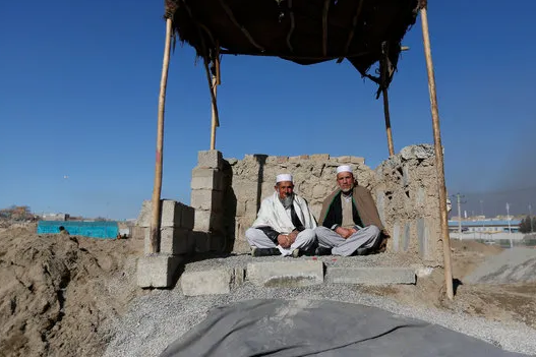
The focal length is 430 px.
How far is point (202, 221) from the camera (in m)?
6.859
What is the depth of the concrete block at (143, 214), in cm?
547.7
